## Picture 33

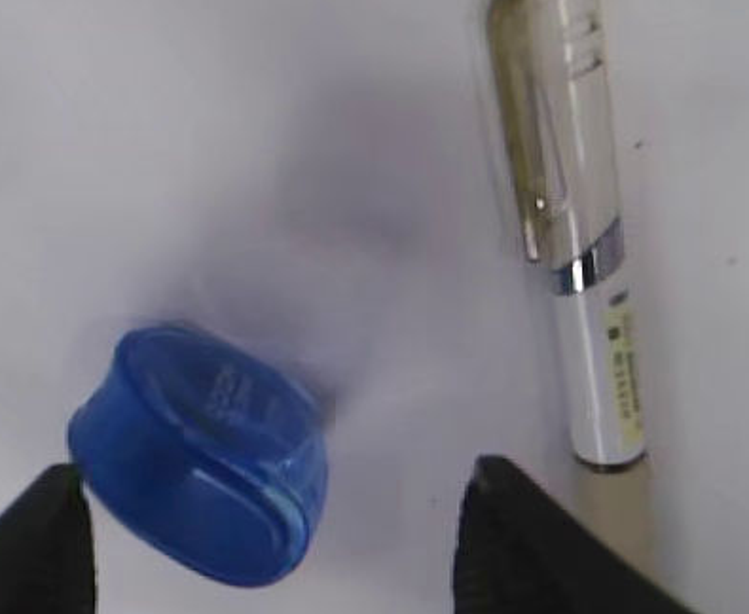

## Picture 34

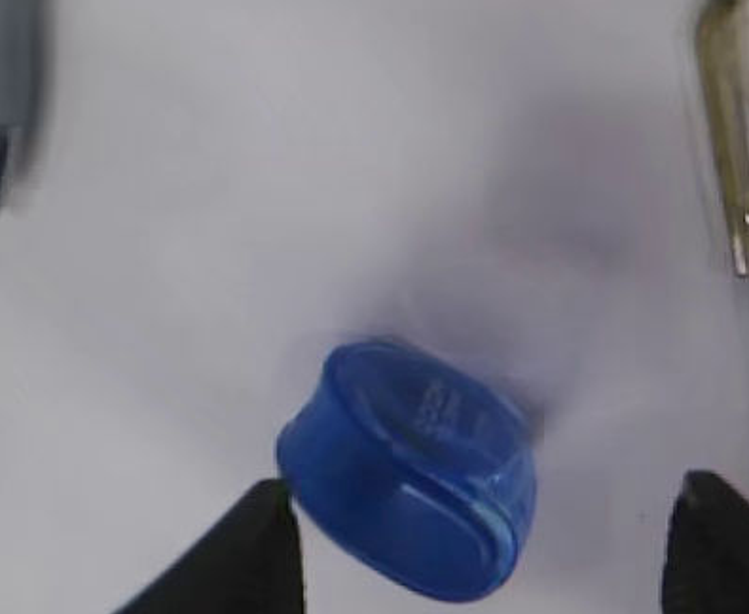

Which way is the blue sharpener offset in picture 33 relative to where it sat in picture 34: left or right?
left
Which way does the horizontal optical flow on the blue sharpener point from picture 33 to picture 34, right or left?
right
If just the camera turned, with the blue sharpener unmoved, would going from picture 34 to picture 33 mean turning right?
yes
